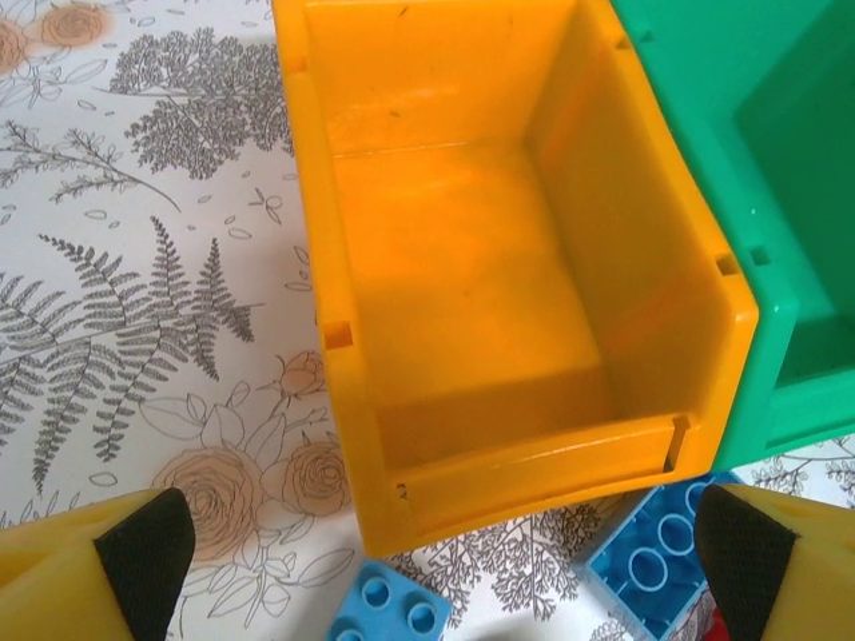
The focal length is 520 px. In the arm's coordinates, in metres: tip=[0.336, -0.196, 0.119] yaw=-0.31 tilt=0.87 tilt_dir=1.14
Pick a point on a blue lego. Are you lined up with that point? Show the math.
Blue lego: at (384, 606)
Going straight down, the gripper lands at: (410, 525)
Error right in the picture ≈ -0.007 m
Error up in the picture ≈ -0.022 m
Picture right, in the arm's axes = (cos(yaw), sin(yaw)) = (cos(-0.31), sin(-0.31)) = (0.952, -0.305)
Picture up, in the arm's axes = (-sin(yaw), cos(yaw)) = (0.305, 0.952)
Move = error right × picture right + error up × picture up = -0.007 × (0.952, -0.305) + (-0.022) × (0.305, 0.952) = (-0.013, -0.019) m
New position = tip + move = (0.336, -0.196) + (-0.013, -0.019) = (0.323, -0.215) m
Length of the move = √((-0.013)² + (-0.019)²) = 0.023 m
Lined up (within 0.02 m)? 0.023 ≥ 0.02, so no
